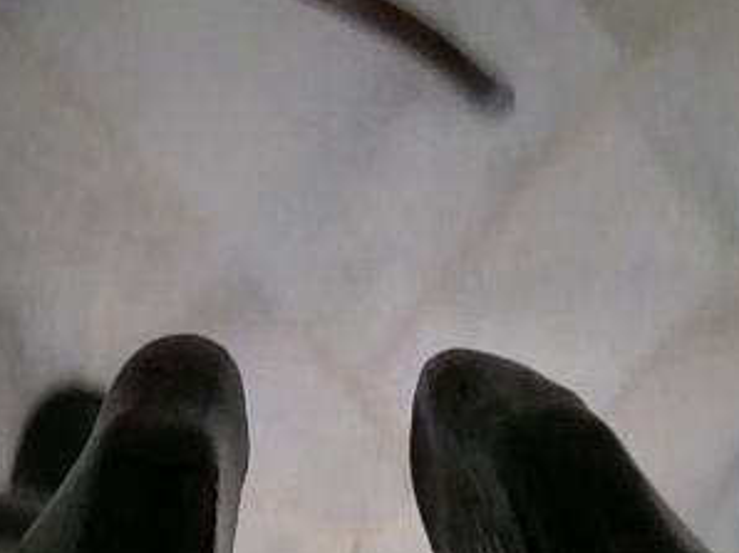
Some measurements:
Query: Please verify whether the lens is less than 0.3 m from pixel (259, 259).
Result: No
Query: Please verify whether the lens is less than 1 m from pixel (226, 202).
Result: Yes
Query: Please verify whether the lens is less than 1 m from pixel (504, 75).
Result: Yes
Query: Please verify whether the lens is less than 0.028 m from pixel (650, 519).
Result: No
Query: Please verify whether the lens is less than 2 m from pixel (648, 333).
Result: Yes
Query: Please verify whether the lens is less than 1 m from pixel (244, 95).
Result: Yes
